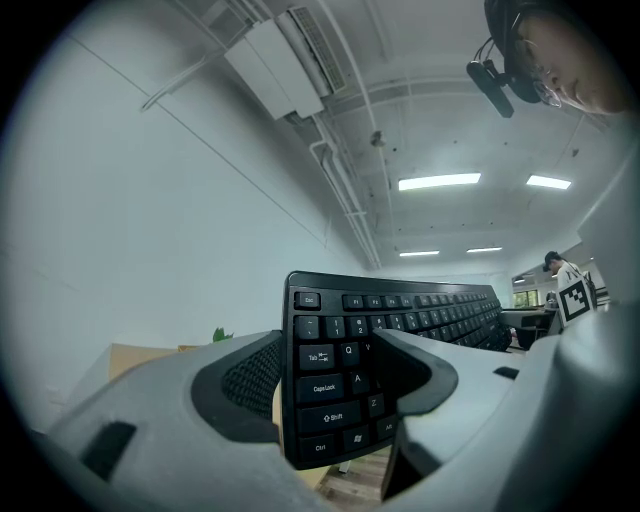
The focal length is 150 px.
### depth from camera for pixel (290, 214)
5.6 ft

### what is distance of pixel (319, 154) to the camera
5.3 ft

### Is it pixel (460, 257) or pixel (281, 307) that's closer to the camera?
pixel (281, 307)

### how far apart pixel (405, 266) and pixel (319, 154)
16.1 ft

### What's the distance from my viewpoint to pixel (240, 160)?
3.6 ft

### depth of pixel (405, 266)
16.8 ft

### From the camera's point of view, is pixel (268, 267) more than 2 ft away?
yes

